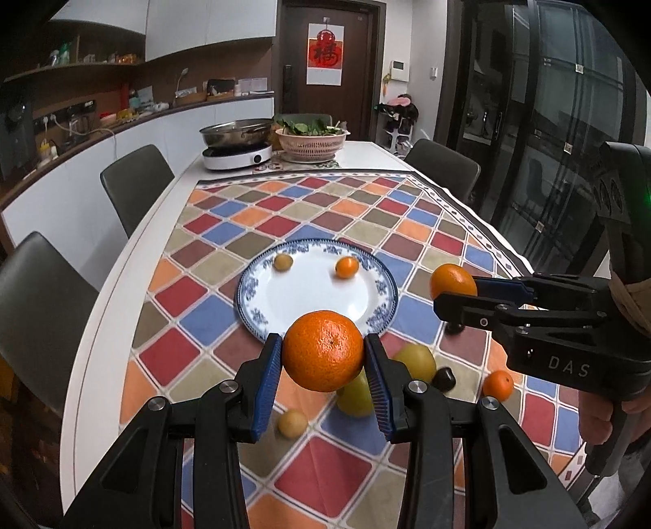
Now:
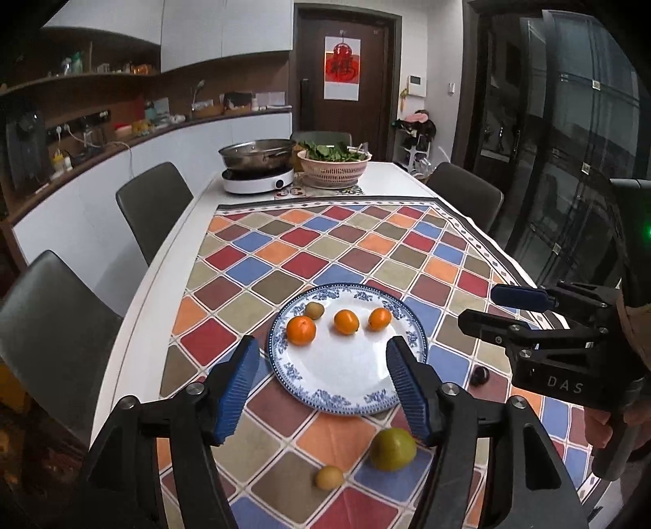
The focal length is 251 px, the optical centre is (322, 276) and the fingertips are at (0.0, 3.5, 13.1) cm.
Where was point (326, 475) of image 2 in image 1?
[289, 420]
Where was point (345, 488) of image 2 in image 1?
[311, 438]
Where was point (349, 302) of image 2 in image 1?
[318, 256]
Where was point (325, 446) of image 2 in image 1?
[289, 391]
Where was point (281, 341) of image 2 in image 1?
[249, 290]
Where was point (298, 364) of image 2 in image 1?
[265, 309]
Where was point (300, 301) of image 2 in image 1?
[269, 254]
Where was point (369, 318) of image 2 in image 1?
[336, 265]
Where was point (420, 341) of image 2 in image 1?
[389, 289]
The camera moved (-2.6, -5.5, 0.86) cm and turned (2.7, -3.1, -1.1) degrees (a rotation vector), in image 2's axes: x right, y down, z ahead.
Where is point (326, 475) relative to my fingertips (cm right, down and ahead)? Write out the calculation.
Same point in image 1: (289, 420)
Lens distortion: too large to triangulate
Depth by eye ≈ 18.5 cm
Right of the camera ≈ 0.3 cm
Down from the camera ≈ 19.0 cm
Offset = (right, down, depth) - fingertips = (0.3, 19.0, 18.5) - (0.0, 3.5, 13.1) = (0.3, 15.5, 5.4) cm
Is that point where the fingertips would close? no
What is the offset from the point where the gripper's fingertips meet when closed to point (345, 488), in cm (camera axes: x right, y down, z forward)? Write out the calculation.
Same point in image 1: (311, 438)
Lens distortion: too large to triangulate
Depth by eye ≈ 18.8 cm
Right of the camera ≈ 2.3 cm
Down from the camera ≈ 21.8 cm
Offset = (right, down, depth) - fingertips = (2.3, 21.8, 18.8) - (0.0, 3.5, 13.1) = (2.3, 18.3, 5.7) cm
Is that point where the fingertips would close? no
